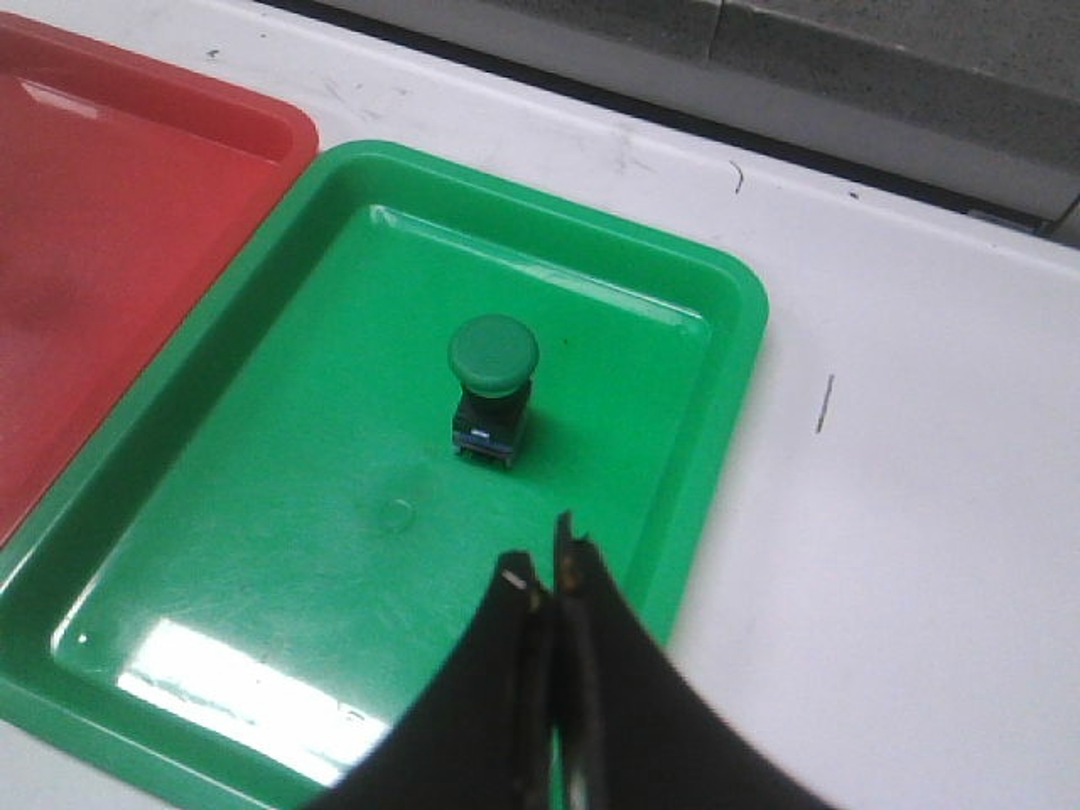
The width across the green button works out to 35 mm.
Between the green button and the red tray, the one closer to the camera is the green button.
